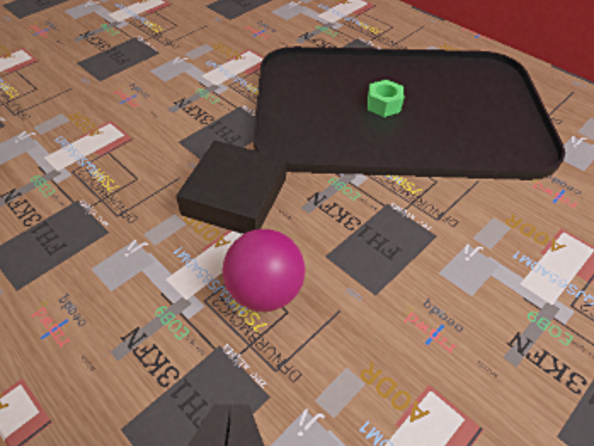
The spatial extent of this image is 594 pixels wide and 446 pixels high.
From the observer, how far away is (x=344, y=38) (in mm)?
570

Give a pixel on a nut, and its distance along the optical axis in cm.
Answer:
(385, 104), 46.2 cm

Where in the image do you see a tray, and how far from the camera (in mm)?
[431,128], 463 mm

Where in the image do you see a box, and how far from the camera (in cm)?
[232,188], 37.0 cm

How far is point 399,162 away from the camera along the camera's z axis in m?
0.43

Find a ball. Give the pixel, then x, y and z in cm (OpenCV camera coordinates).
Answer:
[264,269], at (-2.1, 3.0, 28.9)

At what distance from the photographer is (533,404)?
0.30 metres

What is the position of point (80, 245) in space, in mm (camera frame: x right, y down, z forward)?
(-172, 19, 357)

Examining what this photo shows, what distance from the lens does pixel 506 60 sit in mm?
539

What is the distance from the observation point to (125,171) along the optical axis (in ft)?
1.35

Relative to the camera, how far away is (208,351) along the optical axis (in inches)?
12.06

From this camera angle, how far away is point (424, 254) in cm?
36.9

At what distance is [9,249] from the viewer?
0.35m
